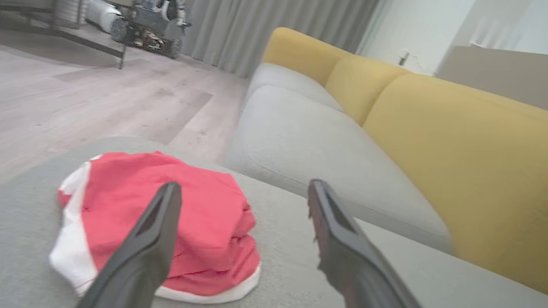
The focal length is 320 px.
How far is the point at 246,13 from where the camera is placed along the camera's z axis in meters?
3.618

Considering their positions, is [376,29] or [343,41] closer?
[376,29]

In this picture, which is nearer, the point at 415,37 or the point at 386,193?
the point at 386,193

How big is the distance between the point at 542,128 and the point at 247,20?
10.945ft

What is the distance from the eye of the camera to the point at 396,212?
754 mm

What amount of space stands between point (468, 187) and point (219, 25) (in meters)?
3.376

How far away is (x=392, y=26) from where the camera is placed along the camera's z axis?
2.877 metres

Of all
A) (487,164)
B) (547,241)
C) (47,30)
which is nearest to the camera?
(547,241)

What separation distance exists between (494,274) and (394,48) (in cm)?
239.9

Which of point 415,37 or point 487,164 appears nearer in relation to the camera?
point 487,164

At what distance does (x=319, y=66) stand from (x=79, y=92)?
6.601ft

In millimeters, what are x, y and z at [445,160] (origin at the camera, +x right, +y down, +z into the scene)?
(509, 21, 1005)

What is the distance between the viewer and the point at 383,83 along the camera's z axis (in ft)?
5.785

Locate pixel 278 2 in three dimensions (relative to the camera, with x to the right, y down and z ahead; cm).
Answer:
(5.1, -166.6, 358.9)

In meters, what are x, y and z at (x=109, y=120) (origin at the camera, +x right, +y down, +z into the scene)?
(-0.729, -0.152, 1.371)

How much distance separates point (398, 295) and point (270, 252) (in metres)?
0.302

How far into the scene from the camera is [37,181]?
333mm

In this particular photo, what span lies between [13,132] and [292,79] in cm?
162.2

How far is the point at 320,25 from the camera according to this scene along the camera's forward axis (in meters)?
3.671

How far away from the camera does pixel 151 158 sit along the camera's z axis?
0.360 m

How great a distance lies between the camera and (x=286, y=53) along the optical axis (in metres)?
2.945

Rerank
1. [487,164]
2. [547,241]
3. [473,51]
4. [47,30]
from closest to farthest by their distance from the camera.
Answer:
[547,241] < [487,164] < [473,51] < [47,30]

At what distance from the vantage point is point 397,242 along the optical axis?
51.9 cm
